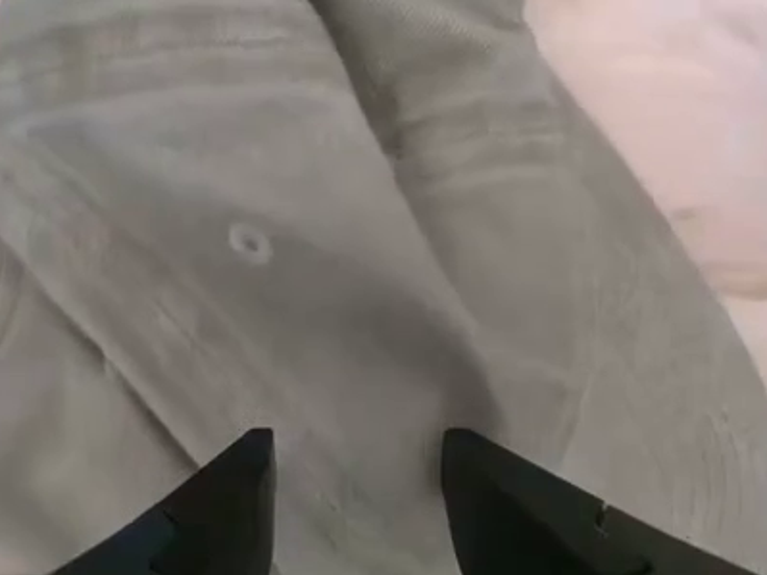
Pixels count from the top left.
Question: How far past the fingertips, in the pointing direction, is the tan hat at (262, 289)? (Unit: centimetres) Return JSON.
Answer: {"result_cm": 2.1}

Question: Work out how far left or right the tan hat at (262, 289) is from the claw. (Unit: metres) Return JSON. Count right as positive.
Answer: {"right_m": -0.019}

